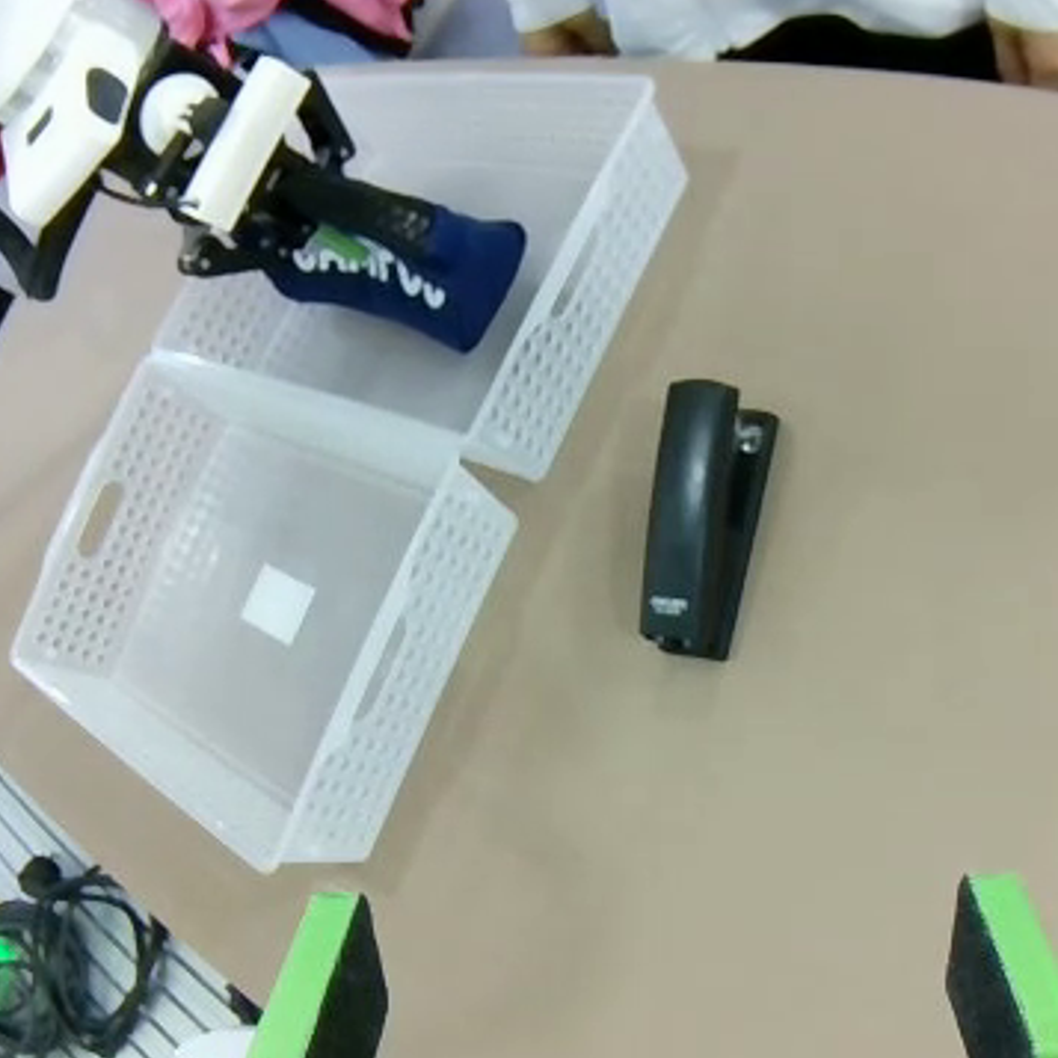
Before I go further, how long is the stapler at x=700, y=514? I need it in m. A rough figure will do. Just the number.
0.12
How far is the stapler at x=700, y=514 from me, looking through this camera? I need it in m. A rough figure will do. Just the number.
0.45
